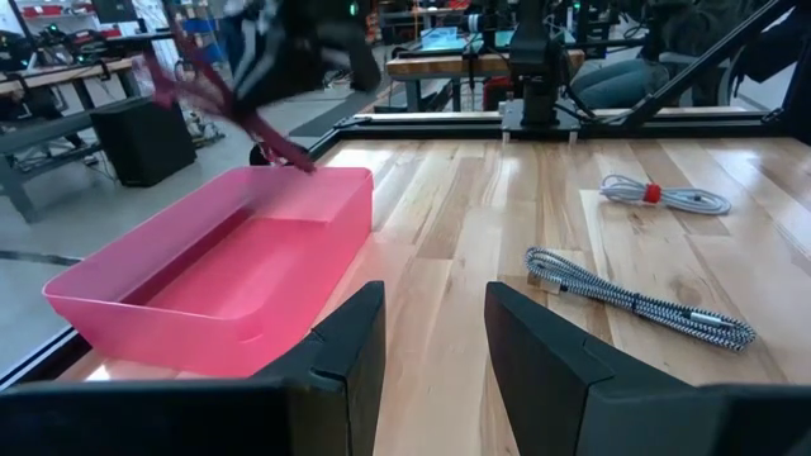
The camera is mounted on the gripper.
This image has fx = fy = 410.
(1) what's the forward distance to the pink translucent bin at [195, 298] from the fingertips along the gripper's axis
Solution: 23.5 centimeters
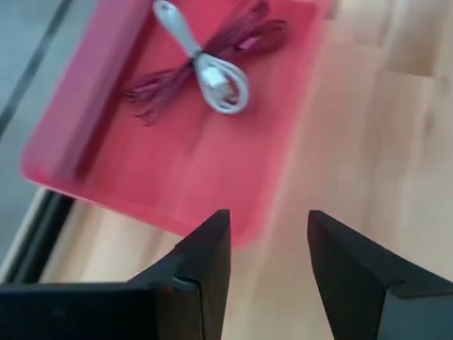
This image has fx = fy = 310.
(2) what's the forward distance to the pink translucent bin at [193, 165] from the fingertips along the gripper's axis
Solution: 14.9 centimeters
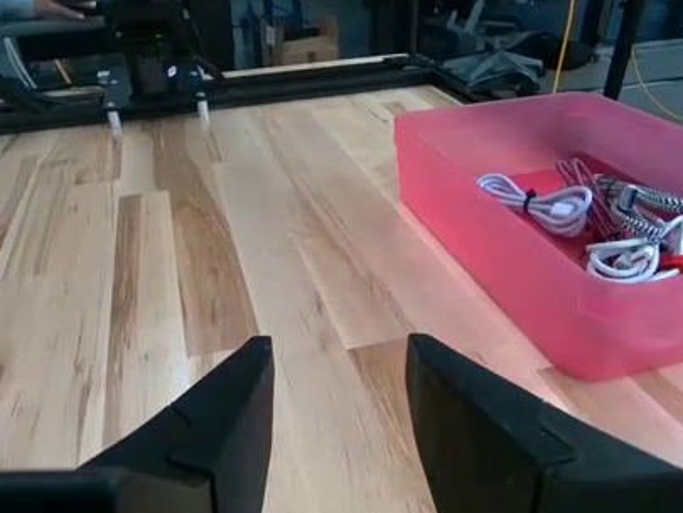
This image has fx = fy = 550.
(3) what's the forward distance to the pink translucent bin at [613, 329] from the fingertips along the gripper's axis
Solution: 13.5 centimeters
